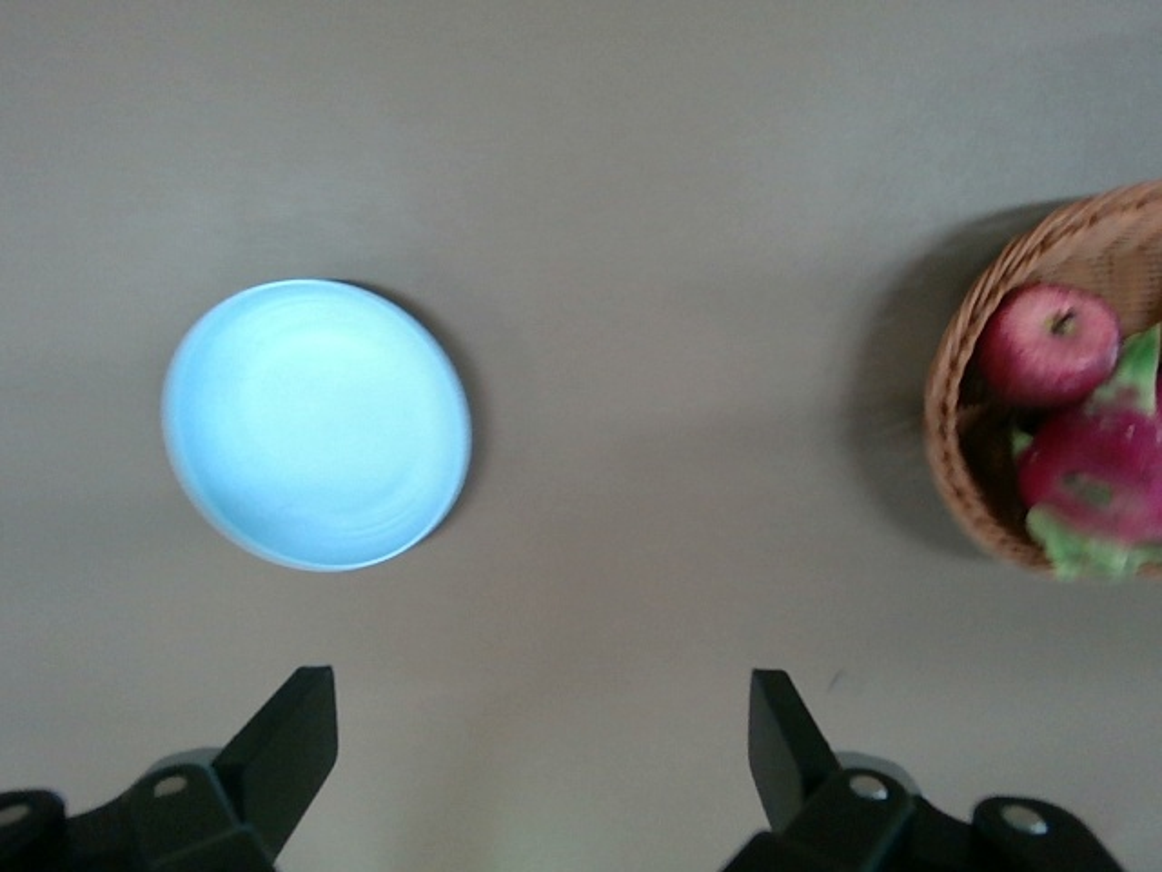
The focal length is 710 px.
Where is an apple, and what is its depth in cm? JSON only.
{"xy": [1050, 340], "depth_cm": 39.1}
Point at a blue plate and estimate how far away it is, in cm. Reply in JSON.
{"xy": [316, 422], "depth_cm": 48.6}
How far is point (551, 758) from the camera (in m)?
0.561
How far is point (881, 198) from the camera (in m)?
0.452
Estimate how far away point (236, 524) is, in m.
0.487
